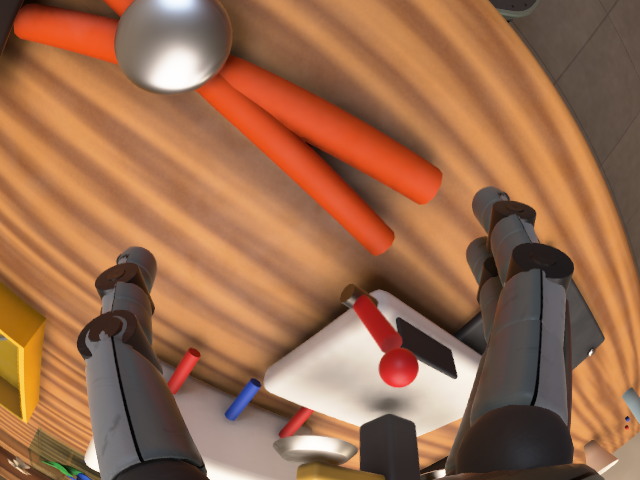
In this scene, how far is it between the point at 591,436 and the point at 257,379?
111.0 centimetres

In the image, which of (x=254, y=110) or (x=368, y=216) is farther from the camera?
(x=368, y=216)

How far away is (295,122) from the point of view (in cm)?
21.3

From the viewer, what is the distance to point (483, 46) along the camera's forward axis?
215 millimetres

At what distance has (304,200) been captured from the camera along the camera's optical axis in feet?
0.900

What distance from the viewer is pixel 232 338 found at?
1.133ft

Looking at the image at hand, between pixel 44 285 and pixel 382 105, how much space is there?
1.394 ft

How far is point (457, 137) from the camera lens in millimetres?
253

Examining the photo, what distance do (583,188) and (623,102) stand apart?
125.1 cm

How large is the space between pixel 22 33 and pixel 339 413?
517mm

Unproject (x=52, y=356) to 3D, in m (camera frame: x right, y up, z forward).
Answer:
(-0.409, -0.178, 0.366)

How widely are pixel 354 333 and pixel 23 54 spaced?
411 mm

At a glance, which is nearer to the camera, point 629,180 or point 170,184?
point 170,184

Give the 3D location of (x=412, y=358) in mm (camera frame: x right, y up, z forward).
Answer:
(48, -62, 160)

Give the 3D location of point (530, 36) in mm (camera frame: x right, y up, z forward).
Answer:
(695, 672, 788)

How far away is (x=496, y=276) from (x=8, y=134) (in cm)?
41.7

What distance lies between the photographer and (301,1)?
19.9cm

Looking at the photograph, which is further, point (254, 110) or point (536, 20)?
point (536, 20)

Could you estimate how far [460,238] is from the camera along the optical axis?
299 mm

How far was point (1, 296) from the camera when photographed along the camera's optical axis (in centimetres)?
29.0

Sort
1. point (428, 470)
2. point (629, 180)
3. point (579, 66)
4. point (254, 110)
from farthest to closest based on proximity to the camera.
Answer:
point (629, 180) → point (579, 66) → point (428, 470) → point (254, 110)

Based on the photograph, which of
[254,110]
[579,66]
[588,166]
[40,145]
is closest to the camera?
[254,110]

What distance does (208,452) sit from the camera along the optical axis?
11.72 inches
